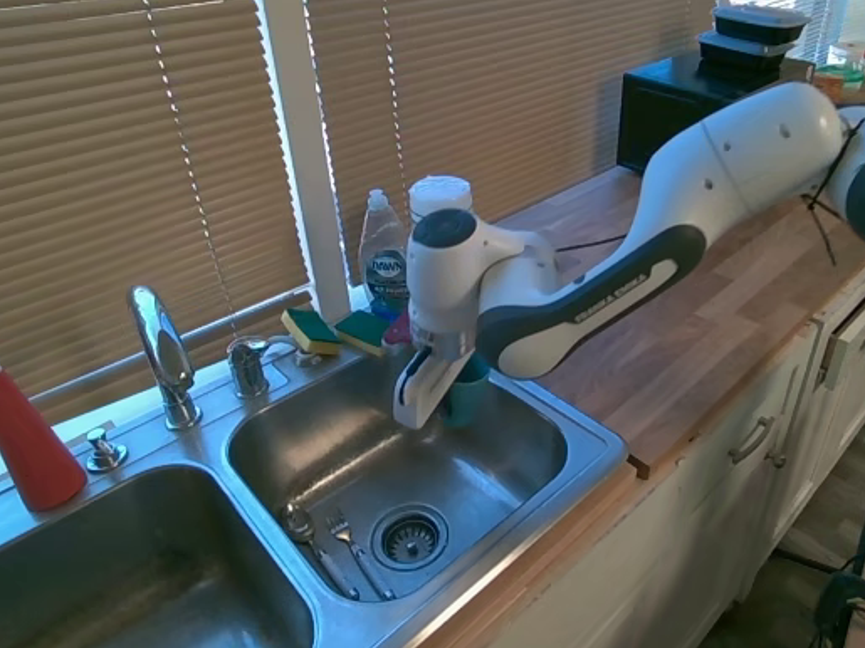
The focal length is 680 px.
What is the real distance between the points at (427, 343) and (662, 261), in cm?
30.6
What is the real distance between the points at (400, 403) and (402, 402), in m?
0.015
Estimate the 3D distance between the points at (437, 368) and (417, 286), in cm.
12.9
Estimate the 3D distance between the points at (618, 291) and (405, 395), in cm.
29.6
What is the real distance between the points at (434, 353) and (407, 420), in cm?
9.1
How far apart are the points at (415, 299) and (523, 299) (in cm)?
13.7
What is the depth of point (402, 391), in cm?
79.8
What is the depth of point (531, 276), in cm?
75.0
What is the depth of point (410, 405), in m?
0.816
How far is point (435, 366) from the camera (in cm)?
83.3
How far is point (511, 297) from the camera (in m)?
0.723
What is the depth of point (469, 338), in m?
0.829
